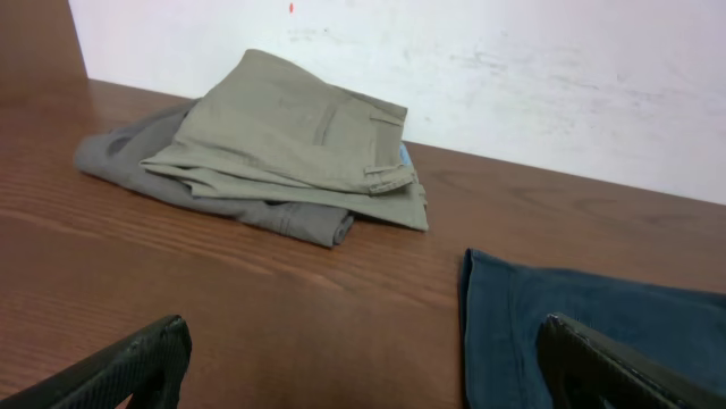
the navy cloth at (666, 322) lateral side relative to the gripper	right
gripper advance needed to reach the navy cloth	18.6cm
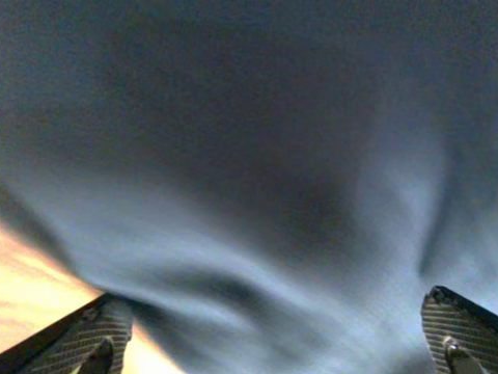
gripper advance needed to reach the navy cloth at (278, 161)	3.9cm
